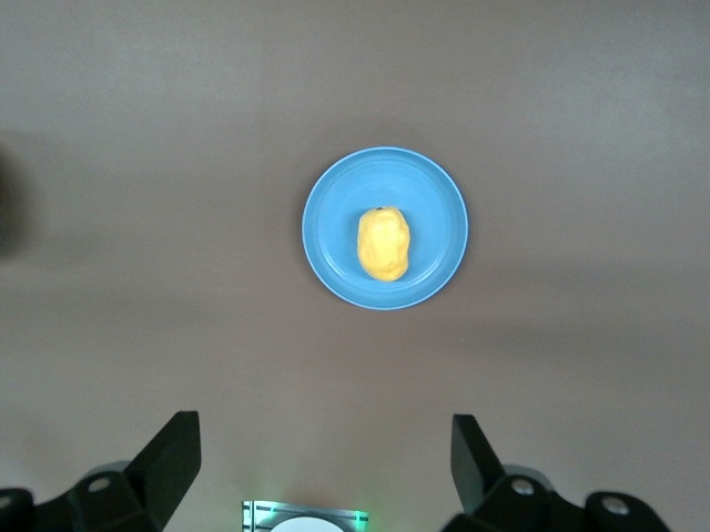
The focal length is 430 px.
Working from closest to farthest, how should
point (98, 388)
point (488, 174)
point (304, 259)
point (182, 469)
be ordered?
point (182, 469)
point (488, 174)
point (304, 259)
point (98, 388)

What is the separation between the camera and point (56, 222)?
55.6 centimetres

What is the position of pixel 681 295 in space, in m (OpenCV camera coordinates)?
(0.412, 0.035, 0.540)

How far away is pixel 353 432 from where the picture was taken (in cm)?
61.2

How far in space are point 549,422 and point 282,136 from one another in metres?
0.523

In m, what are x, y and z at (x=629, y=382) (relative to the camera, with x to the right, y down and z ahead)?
(0.366, 0.155, 0.572)

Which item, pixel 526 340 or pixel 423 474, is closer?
pixel 526 340

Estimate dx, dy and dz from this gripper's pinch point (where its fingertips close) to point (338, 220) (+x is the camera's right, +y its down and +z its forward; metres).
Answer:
(-0.013, -0.119, 0.370)

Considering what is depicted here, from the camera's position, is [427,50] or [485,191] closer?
[427,50]

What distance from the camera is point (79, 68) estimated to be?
1.660 ft

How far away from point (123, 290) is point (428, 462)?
1.607 feet

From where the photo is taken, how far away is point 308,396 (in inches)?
23.65

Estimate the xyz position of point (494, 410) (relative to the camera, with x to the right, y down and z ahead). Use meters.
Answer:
(0.189, 0.198, 0.592)

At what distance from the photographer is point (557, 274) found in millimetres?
542

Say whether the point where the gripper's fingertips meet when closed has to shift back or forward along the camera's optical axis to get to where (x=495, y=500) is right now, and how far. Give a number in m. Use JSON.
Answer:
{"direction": "back", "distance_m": 0.063}

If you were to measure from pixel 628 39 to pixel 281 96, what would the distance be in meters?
0.395

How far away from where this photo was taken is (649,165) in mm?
504

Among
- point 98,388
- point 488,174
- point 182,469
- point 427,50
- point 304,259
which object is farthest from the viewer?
point 98,388

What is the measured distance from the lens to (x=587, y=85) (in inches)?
19.11

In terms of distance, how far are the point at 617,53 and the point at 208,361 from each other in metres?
0.633

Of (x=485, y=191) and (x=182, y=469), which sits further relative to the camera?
(x=485, y=191)

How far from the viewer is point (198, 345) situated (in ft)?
1.936

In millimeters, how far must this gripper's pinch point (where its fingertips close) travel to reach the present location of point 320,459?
513

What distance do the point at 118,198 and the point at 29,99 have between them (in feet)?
0.501

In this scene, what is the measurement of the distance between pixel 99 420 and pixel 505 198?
2.132 feet

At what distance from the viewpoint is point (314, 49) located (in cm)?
48.9

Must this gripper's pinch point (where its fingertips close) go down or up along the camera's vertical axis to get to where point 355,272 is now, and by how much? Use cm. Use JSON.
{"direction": "up", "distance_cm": 5.4}
